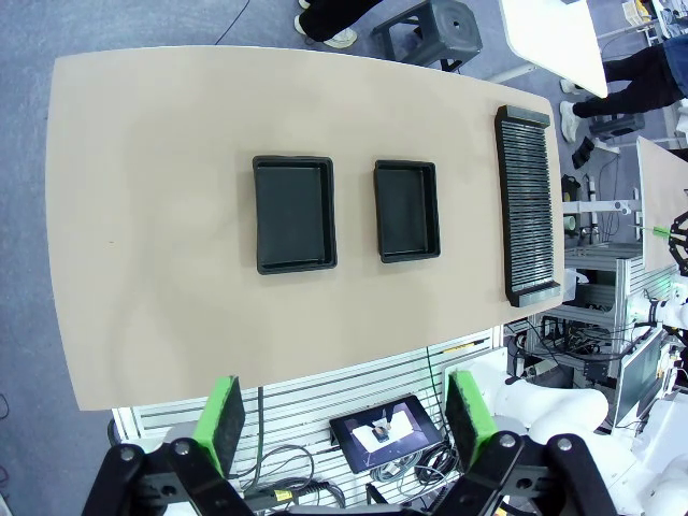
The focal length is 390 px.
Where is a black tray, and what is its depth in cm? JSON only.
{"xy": [295, 187], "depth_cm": 65.1}
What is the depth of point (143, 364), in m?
0.559
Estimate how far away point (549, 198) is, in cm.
91.8
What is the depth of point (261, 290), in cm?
63.9
